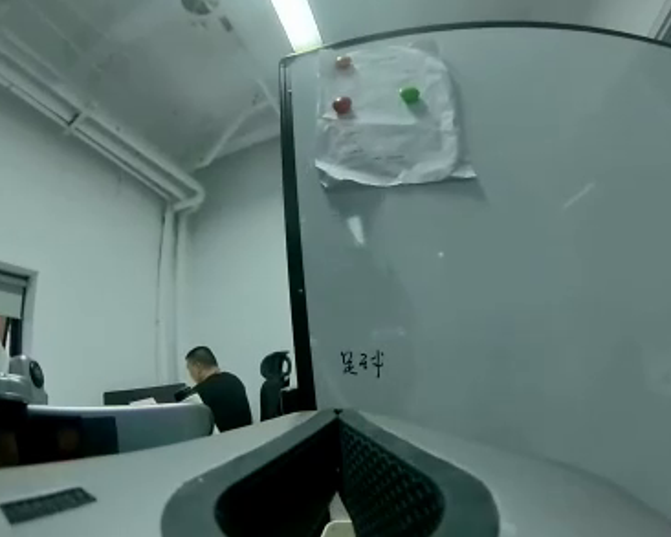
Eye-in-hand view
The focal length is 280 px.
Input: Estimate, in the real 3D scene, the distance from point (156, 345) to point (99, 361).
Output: 0.60m
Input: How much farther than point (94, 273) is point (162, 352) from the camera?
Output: 0.44m
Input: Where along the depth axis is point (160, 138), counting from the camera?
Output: 2.66m
